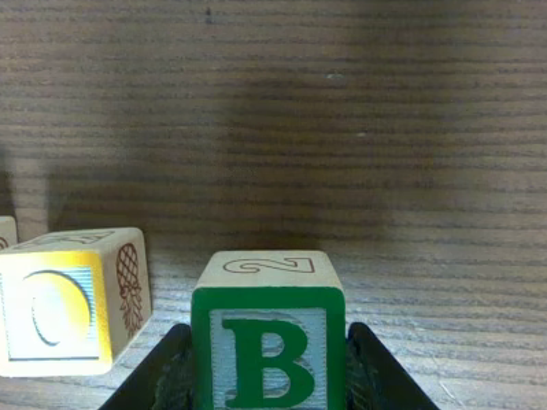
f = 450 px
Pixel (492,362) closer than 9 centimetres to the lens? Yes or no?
No
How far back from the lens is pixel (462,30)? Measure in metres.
0.12
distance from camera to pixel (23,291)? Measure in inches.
4
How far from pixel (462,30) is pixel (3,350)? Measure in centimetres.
14
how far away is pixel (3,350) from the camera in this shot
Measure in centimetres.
10
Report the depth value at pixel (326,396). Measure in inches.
3
